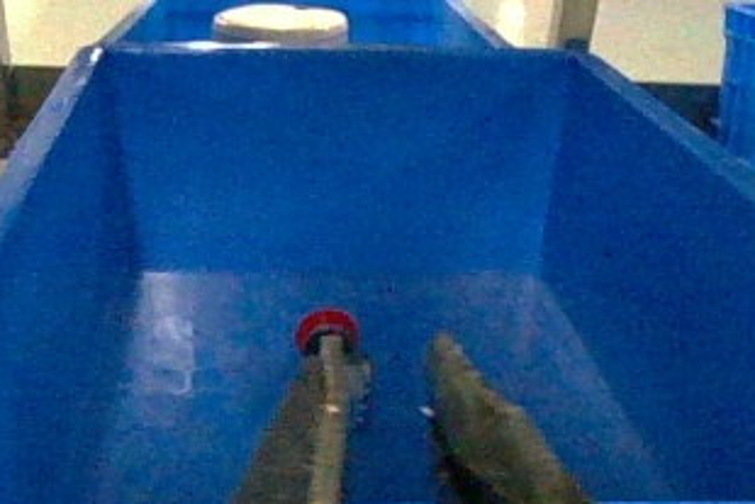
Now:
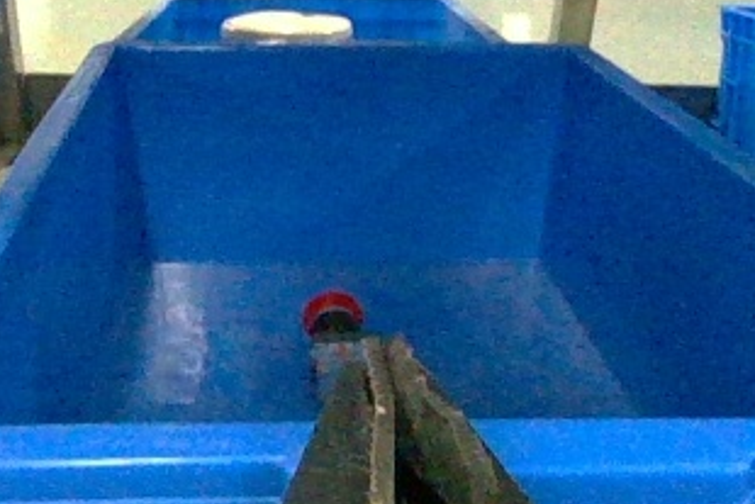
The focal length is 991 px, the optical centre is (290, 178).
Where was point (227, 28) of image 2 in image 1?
[220, 22]
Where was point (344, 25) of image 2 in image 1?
[340, 20]
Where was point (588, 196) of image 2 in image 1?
[591, 209]
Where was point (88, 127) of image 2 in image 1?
[73, 140]
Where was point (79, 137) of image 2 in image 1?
[63, 151]
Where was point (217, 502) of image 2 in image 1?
out of view
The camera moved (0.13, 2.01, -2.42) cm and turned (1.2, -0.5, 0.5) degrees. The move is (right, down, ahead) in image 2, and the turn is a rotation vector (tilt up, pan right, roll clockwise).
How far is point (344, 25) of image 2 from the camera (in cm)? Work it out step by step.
In image 1: (340, 20)
Lens distortion: small
With the camera's turn undone = (340, 20) rotated by (-1.2, 0.5, -0.5) degrees = (347, 41)
Shift in y = 41 - 25 = 16 px
Pixels from centre = 41 - 178 = -137 px
Depth = (focal length * move down - pixels from centre * move ahead) / shift = (991 * 2.01 - (-137) * (-2.42)) / 16 = (1991.91 - 331.54) / 16 = 1660.37 / 16 = 103.8 cm
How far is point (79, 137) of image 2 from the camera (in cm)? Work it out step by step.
In image 1: (63, 151)
Lens distortion: small
With the camera's turn undone = (63, 151) rotated by (-1.2, 0.5, -0.5) degrees = (72, 174)
Shift in y = 174 - 137 = 37 px
Pixels from centre = 174 - 178 = -4 px
Depth = (focal length * move down - pixels from centre * move ahead) / shift = (991 * 2.01 - (-4) * (-2.42)) / 37 = (1991.91 - 9.68) / 37 = 1982.23 / 37 = 53.6 cm
